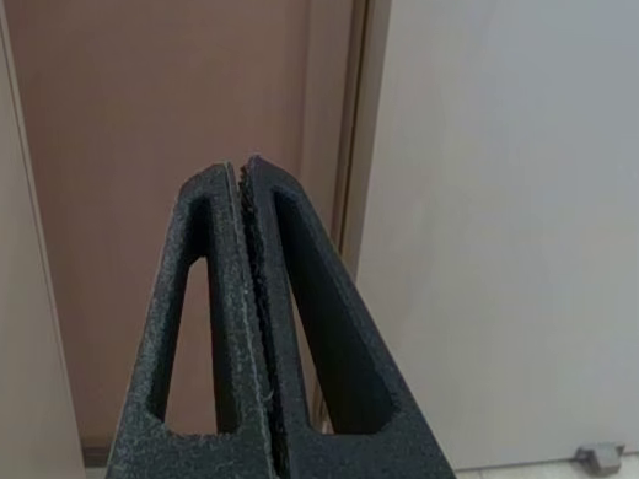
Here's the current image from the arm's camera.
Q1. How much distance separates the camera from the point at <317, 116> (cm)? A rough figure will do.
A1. 70 cm

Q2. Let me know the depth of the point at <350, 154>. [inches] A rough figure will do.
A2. 29 in

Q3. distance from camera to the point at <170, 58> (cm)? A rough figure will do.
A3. 66 cm

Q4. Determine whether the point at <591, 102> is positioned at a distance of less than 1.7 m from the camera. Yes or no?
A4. yes

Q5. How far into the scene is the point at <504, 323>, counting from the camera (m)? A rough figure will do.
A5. 0.86 m

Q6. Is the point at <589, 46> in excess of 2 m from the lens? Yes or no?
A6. no

